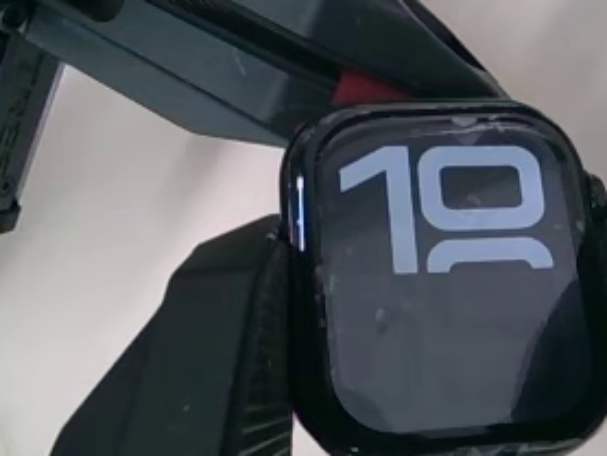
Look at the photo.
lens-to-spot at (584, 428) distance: 9.0 cm.
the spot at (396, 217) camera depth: 9.4 cm.
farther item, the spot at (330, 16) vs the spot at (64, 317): The spot at (64, 317).
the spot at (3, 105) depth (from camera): 13.6 cm.
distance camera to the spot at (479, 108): 9.8 cm.
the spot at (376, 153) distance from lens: 9.6 cm.
